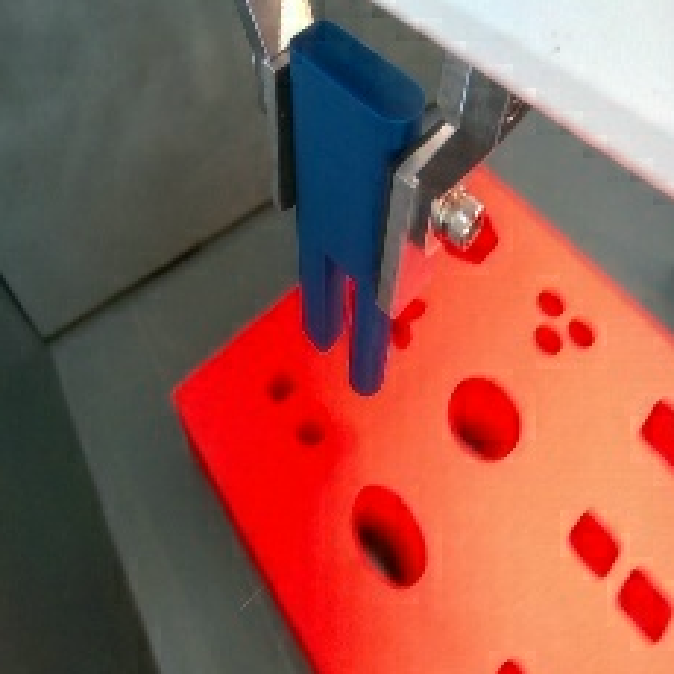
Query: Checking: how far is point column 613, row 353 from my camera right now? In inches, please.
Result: 10.1 inches
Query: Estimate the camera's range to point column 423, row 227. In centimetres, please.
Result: 11.3 centimetres
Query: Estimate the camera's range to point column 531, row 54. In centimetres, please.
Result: 7.0 centimetres
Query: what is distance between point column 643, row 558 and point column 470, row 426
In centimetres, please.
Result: 9.0 centimetres
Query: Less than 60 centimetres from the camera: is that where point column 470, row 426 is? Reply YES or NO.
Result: YES
